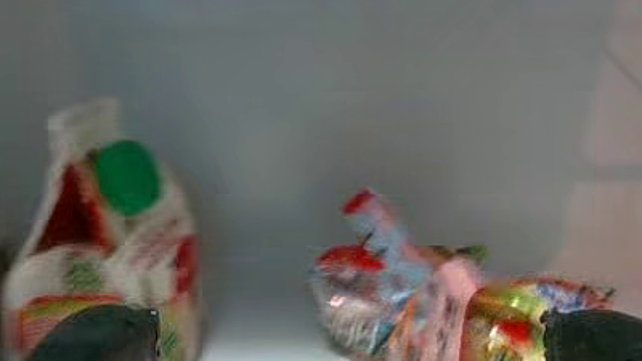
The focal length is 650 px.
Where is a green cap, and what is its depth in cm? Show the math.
Pixel: (124, 166)
Edge pixels: (111, 143), (144, 209)
Apparent size = sqrt((144 - 111)^2 + (209 - 143)^2) = 74 px
True size ≈ 3.0 cm
Depth = focal length * true size / apparent size = 650 * 3.0 / 74 = 26.4 cm
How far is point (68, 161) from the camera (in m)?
0.24
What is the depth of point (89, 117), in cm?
26.3
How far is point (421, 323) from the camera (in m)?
0.26
